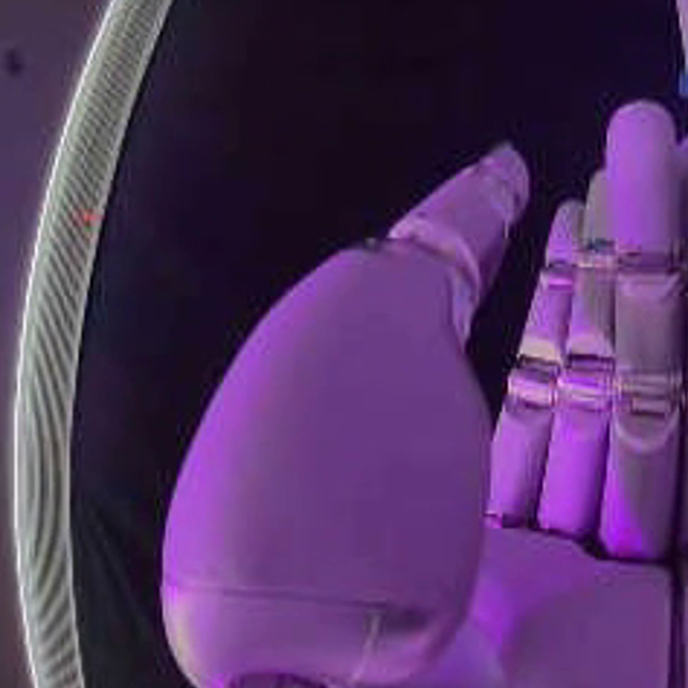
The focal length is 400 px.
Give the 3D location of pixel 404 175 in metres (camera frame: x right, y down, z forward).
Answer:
(0.099, -0.234, 0.648)

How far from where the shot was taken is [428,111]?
2.094 ft

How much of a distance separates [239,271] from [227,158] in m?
0.261

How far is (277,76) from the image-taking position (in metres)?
0.876

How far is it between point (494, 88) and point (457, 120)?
0.081m

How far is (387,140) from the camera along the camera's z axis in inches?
26.71

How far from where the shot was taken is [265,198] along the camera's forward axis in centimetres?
83.3

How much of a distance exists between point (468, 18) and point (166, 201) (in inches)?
34.33

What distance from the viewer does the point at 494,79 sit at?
1.877 feet

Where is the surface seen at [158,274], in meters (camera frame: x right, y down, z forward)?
(-0.511, -0.138, 1.029)

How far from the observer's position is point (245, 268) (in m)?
0.835

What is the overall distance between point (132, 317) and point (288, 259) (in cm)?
59.9

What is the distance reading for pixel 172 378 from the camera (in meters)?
0.934

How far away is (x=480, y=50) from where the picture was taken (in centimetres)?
59.2

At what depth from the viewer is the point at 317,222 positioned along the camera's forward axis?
0.741m

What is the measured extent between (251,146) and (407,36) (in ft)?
1.360

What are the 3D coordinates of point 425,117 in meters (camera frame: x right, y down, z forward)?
(0.133, -0.324, 0.640)
